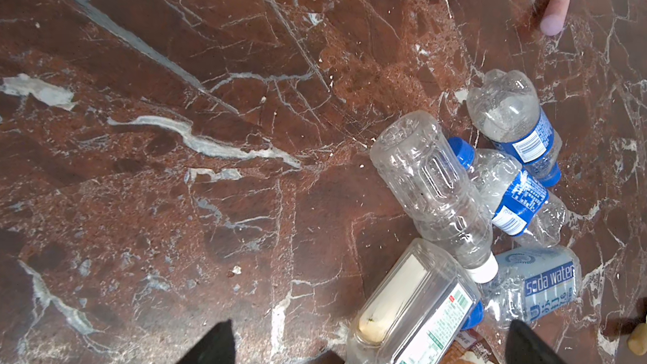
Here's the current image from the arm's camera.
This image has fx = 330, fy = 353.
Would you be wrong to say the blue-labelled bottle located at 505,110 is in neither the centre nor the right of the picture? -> Yes.
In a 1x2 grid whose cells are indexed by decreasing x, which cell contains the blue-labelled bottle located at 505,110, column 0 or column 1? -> Column 0.
